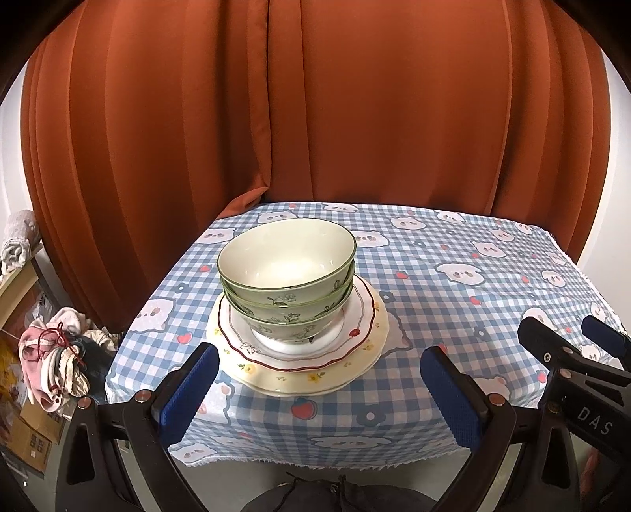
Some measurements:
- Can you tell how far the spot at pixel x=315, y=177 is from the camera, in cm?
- The camera is 63.1 cm from the spot at pixel x=315, y=177.
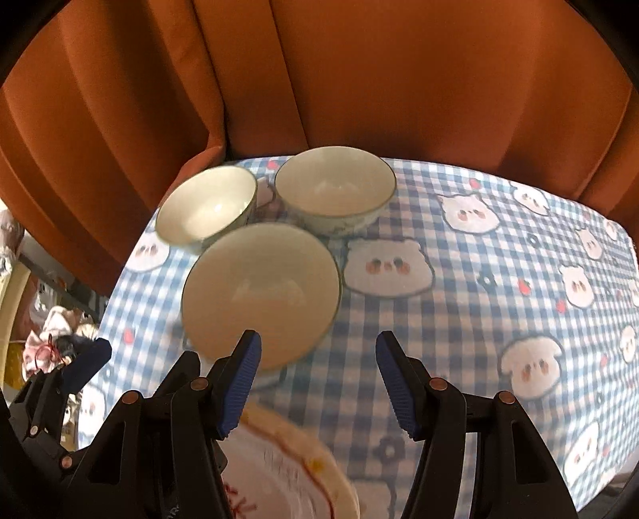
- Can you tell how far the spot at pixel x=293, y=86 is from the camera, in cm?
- The camera is 26.7 cm from the spot at pixel x=293, y=86.
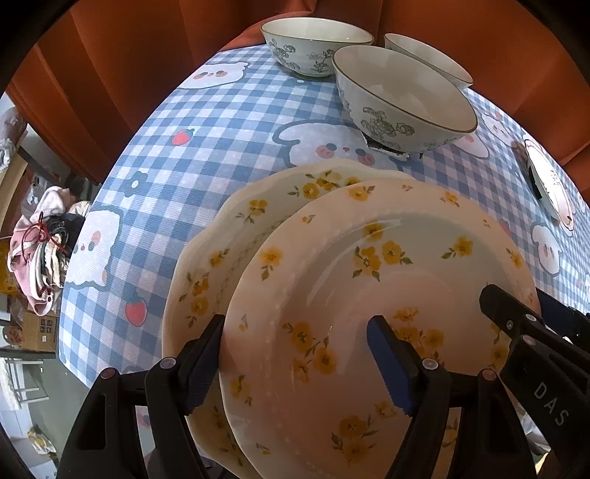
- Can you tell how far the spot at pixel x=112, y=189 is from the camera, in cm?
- The camera is 16.0 cm from the spot at pixel x=112, y=189.
